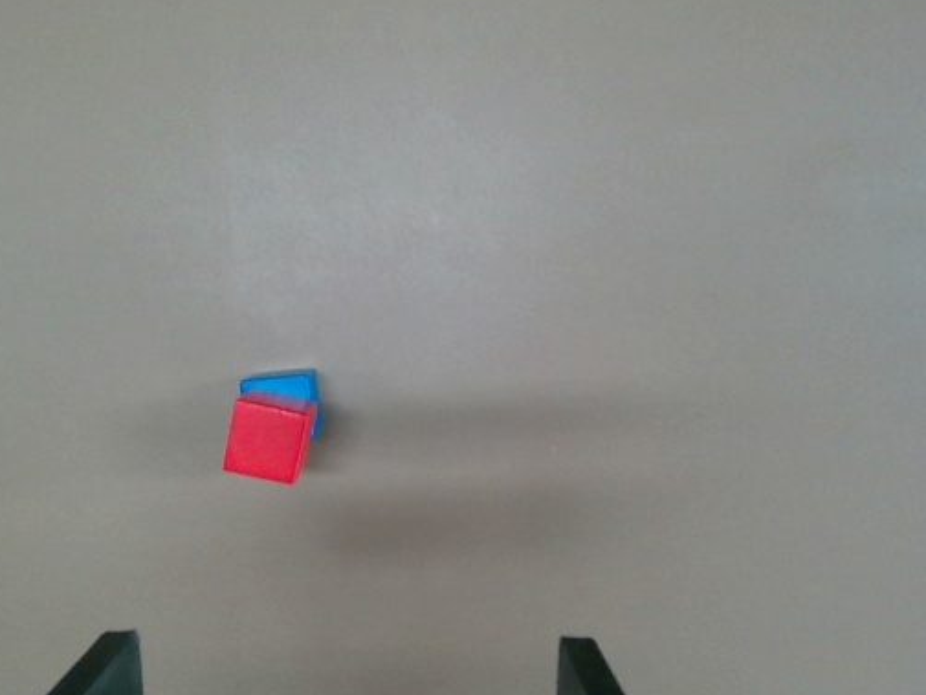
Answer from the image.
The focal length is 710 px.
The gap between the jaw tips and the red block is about 12.1 inches.
